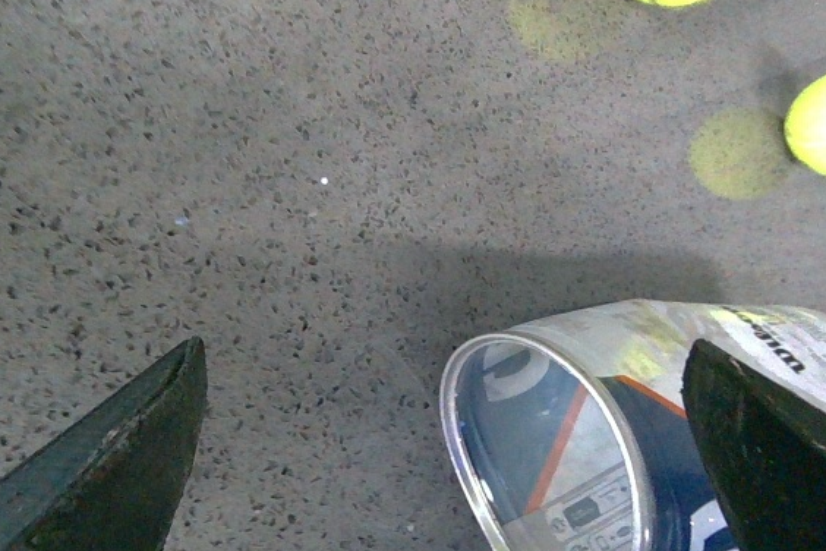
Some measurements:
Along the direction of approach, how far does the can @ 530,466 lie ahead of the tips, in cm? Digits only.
5.0
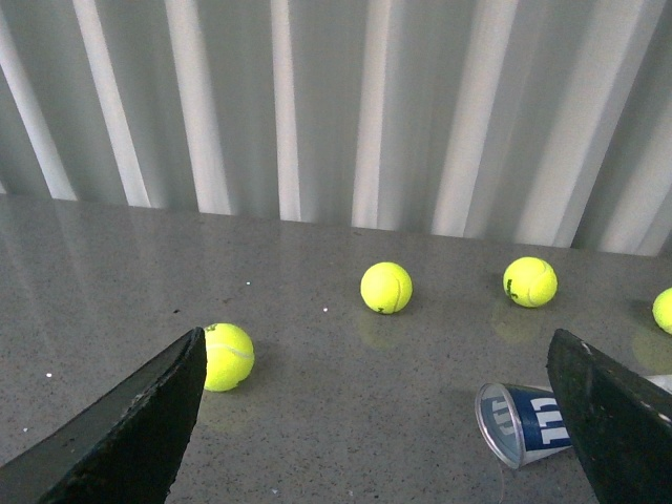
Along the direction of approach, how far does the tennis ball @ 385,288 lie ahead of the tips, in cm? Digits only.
35.9
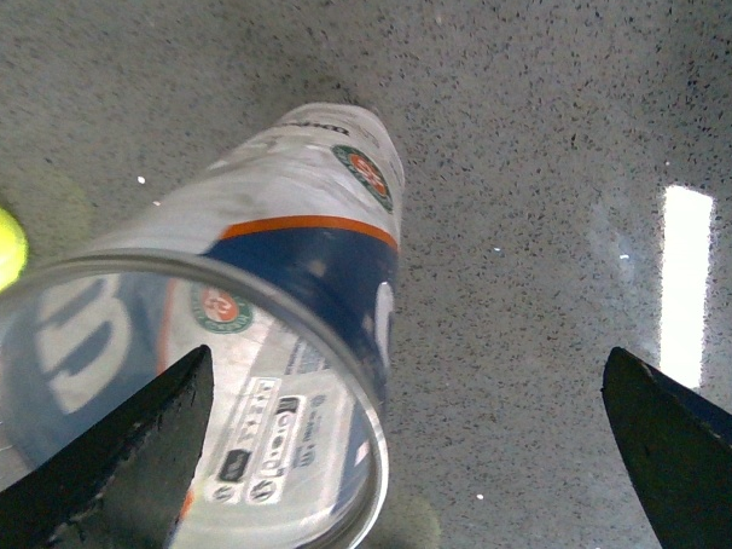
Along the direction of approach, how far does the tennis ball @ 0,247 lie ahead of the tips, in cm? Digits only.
16.6
